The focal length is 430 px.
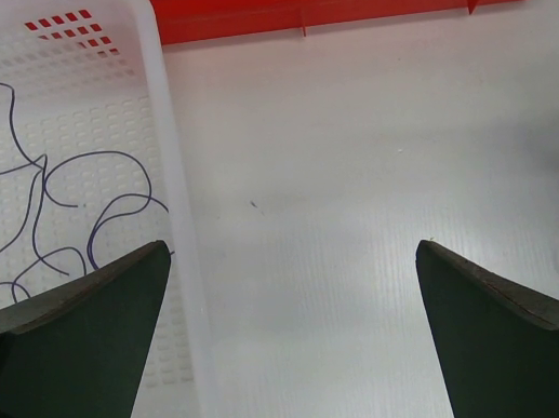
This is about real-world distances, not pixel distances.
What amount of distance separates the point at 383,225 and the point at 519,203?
116 mm

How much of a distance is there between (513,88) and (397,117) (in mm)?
104

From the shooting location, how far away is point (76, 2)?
29.4cm

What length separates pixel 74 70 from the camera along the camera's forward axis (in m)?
0.359

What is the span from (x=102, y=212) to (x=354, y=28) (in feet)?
0.929

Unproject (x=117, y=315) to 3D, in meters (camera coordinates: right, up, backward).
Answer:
(-0.042, -0.028, -0.107)

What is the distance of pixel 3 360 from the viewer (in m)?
0.067

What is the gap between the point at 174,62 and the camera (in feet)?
1.294

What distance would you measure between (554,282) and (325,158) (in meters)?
0.216

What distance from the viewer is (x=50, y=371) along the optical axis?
0.079m

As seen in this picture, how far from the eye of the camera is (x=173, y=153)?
10.65 inches

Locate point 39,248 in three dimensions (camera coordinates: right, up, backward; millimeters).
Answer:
(-219, -36, -380)

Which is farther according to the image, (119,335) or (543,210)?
(543,210)

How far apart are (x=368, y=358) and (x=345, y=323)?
0.034 meters

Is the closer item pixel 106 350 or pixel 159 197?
pixel 106 350

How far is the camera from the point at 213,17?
314 millimetres

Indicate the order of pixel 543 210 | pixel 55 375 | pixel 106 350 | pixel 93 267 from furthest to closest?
1. pixel 93 267
2. pixel 543 210
3. pixel 106 350
4. pixel 55 375

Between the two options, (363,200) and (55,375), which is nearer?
(55,375)

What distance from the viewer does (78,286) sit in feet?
0.328

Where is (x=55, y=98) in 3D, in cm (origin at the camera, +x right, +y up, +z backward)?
(-20.8, 10.2, -38.4)

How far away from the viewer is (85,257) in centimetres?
37.4

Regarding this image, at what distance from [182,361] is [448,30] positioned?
0.374 metres

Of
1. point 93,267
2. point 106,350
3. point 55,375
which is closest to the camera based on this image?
point 55,375
